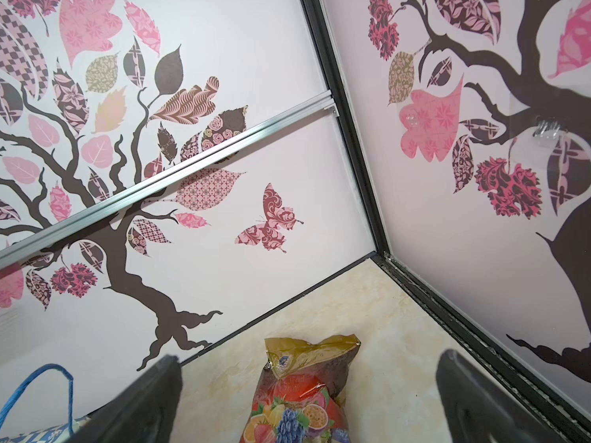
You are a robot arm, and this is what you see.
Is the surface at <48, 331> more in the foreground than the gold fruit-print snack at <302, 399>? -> no
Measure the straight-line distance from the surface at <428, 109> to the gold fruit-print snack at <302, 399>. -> 46.9 centimetres
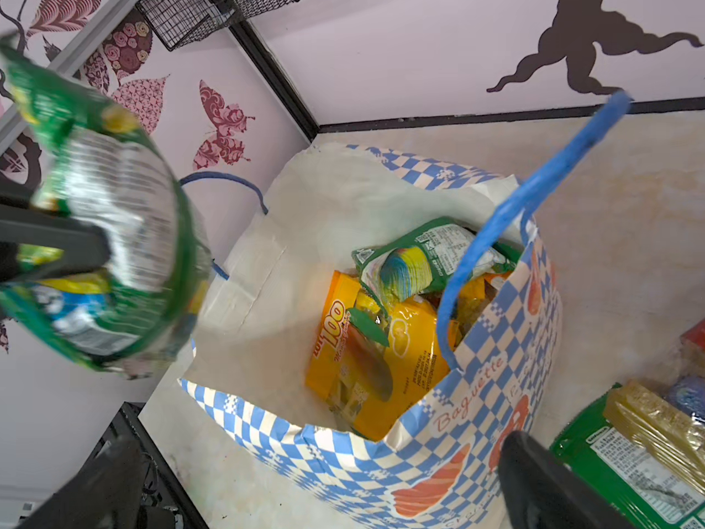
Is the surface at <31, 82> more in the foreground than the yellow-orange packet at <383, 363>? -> yes
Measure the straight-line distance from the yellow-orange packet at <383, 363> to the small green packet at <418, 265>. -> 10.5 centimetres
